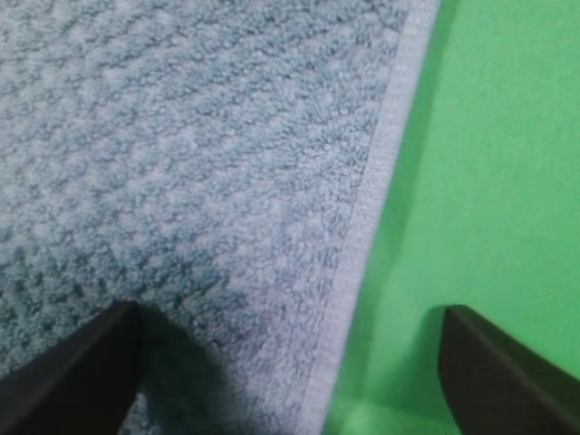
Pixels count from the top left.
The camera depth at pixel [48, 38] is 5.2 inches.
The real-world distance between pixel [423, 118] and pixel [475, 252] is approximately 1.6 inches.
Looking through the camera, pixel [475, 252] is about 5.0 inches away.
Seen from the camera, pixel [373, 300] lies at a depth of 5.2 inches.
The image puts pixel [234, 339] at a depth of 5.2 inches.
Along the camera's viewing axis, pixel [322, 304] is 5.1 inches out.
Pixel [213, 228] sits 5.2 inches from the camera.
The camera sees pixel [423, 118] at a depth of 4.9 inches.
